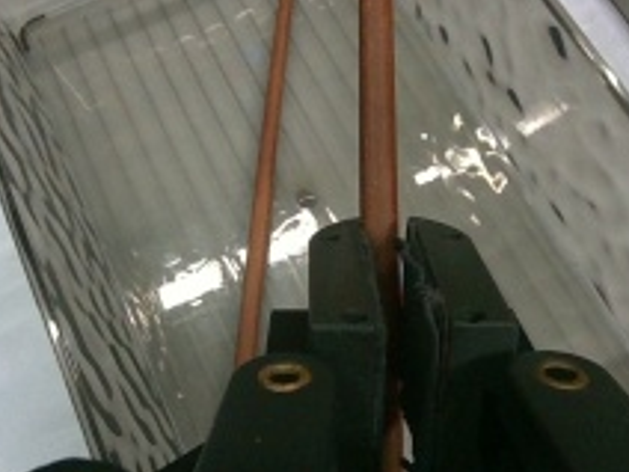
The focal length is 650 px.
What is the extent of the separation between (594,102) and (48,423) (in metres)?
0.200

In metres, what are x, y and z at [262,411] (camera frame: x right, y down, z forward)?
(-0.005, 0.018, 0.066)

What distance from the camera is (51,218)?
193 millimetres

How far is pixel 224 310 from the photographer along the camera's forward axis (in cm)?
22.7

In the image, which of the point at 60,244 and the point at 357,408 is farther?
the point at 60,244

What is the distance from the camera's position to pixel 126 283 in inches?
9.12

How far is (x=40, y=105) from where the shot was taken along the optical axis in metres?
0.251

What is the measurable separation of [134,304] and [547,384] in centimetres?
18.3

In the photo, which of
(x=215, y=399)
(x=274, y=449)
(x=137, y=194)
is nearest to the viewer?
(x=274, y=449)

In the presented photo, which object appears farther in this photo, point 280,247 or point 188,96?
point 188,96

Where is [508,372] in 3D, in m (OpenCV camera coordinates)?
(0.022, 0.016, 0.073)

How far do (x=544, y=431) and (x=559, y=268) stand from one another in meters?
0.173

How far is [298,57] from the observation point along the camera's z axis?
26.0cm

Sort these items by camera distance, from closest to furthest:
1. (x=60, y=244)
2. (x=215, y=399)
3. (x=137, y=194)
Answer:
(x=60, y=244), (x=215, y=399), (x=137, y=194)

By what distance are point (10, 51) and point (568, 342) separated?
0.229 meters

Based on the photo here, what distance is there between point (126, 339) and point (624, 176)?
15.9 centimetres

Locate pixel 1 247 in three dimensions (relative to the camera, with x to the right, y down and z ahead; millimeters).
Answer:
(-117, 5, 242)

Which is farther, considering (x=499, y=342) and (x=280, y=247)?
(x=280, y=247)

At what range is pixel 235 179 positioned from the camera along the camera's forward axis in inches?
9.58

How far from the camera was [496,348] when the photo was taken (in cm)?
7.8

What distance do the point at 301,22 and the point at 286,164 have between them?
0.210 ft

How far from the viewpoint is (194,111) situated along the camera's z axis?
10.01 inches

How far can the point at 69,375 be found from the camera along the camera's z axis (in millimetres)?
146
